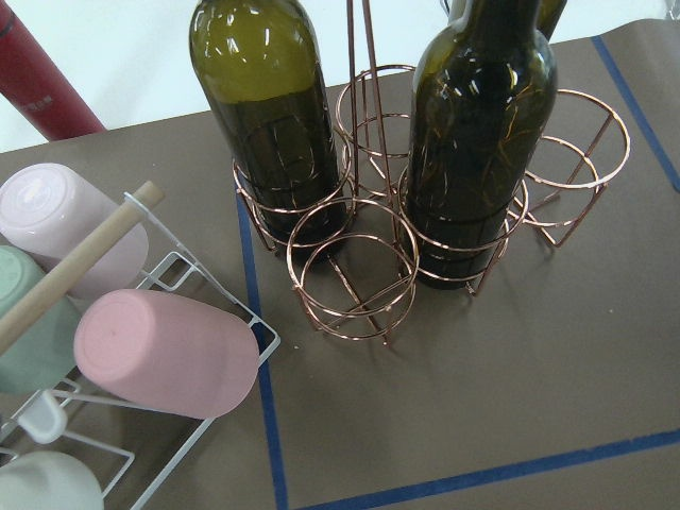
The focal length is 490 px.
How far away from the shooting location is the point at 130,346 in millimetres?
265

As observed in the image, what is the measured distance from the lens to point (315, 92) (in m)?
0.294

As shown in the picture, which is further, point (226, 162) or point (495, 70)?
point (226, 162)

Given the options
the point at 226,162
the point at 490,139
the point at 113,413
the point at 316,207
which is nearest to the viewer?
the point at 490,139

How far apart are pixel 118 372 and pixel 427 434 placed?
9.18 inches

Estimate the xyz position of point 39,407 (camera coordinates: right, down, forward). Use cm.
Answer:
(-15.7, 7.8, 25.7)

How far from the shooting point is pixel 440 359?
0.403 meters

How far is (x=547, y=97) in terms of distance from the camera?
23.4cm

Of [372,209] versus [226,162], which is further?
[226,162]

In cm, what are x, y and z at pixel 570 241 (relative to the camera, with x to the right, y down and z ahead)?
(20.2, -1.4, 43.5)

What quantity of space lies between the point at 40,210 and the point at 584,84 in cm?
49.8

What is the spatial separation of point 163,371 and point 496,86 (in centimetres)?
22.8

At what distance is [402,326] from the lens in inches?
16.39

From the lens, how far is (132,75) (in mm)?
640

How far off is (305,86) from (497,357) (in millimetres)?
260

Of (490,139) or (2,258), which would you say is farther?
(2,258)

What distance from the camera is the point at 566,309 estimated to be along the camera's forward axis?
0.411 meters

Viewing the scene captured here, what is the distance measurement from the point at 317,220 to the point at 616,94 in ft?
1.114

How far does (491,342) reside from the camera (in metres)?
0.405

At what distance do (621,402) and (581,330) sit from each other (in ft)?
0.196

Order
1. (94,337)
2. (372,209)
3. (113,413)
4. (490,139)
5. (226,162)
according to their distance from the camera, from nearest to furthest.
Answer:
(490,139) < (94,337) < (113,413) < (372,209) < (226,162)

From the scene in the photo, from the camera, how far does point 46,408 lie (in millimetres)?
256

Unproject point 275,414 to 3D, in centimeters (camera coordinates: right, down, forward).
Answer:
(-5.2, 12.6, 39.7)
